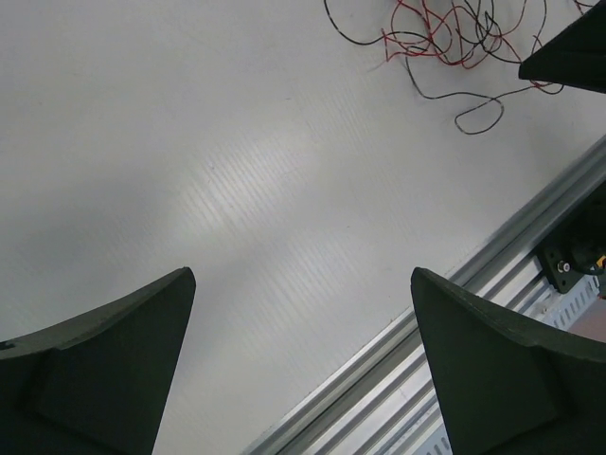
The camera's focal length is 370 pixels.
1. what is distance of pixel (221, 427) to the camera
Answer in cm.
Around 30.6 cm
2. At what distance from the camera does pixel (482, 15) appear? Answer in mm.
Around 371 mm
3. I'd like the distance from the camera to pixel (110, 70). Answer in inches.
Around 10.4 in
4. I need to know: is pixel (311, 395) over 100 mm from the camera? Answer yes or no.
Yes
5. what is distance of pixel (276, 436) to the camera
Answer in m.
Around 0.324 m
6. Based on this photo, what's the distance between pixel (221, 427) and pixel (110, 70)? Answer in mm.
Around 288 mm
